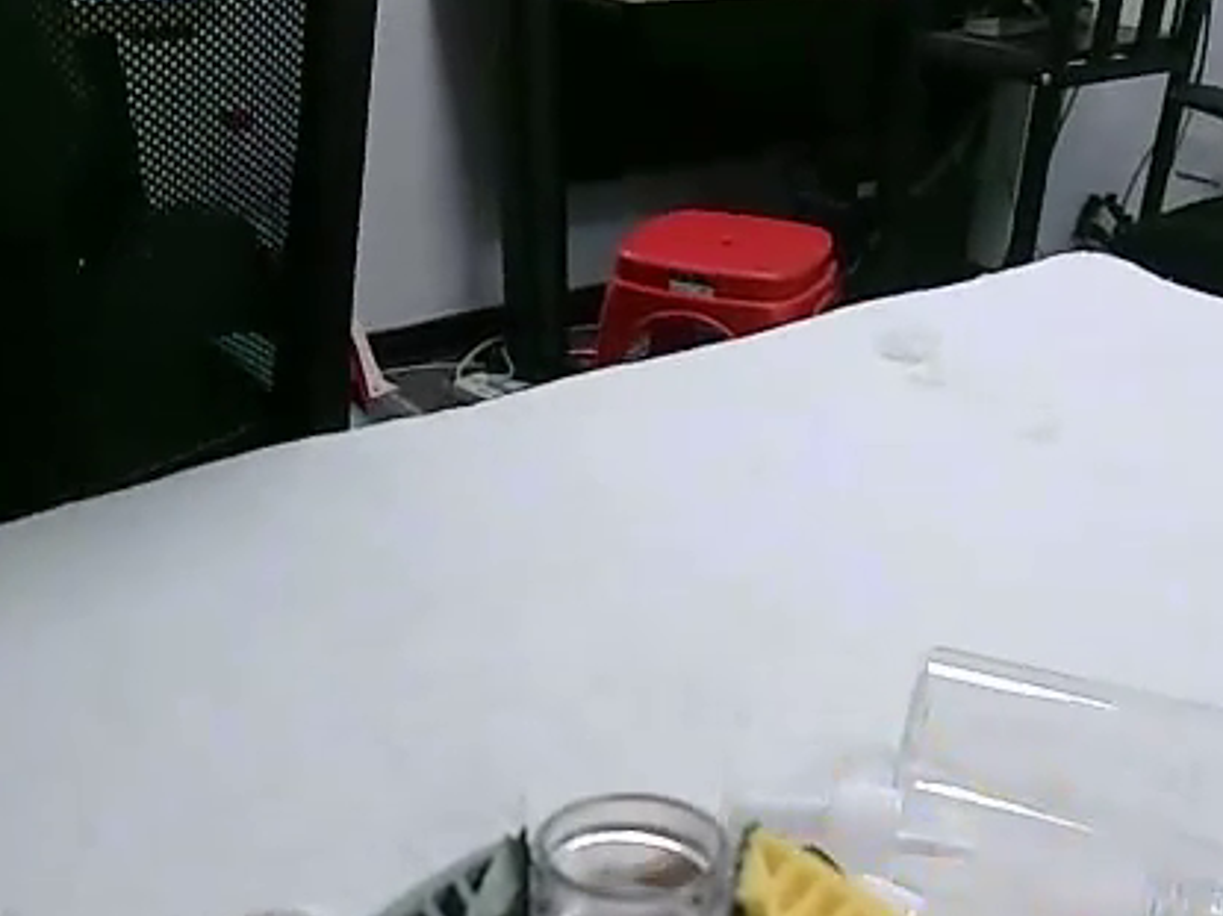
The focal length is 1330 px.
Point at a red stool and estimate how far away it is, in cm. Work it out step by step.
Location: (699, 278)
Opposite edges: (606, 295), (831, 247)
Span in pixels = sqrt((831 - 606)^2 + (295 - 247)^2) = 230 px
Physical span ≈ 28.2 cm
Depth = focal length * physical span / span in pixels = 1330 * 28.2 / 230 = 163.1 cm
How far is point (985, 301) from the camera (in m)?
0.631
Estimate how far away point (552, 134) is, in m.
2.006
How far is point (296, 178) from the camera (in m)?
0.563
